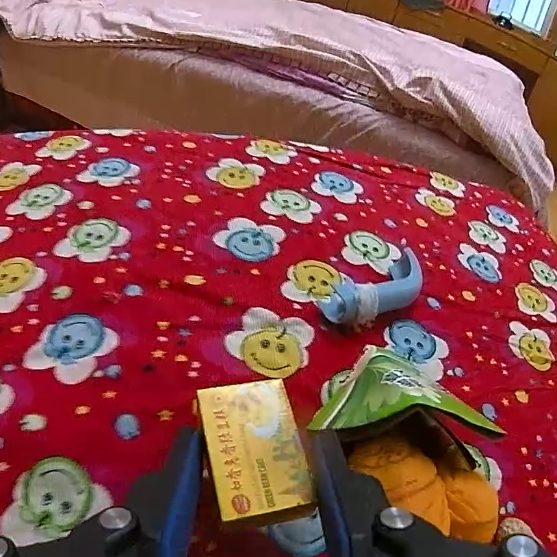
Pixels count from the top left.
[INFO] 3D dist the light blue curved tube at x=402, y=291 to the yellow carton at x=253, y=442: 4.9 inches.
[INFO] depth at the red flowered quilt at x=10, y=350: 6.3 inches.
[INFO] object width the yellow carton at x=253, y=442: 1.0 inches.
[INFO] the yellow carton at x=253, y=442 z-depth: 4.5 inches.
